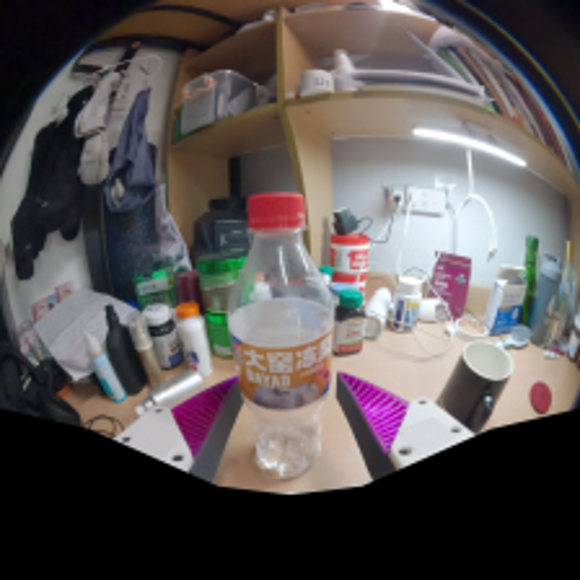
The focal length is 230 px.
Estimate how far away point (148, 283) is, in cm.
39.7
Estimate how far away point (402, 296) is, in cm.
43.2
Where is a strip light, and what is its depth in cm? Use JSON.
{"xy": [431, 133], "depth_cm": 36.2}
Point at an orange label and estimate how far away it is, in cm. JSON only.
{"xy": [293, 376], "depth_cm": 11.4}
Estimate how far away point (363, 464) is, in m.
0.180
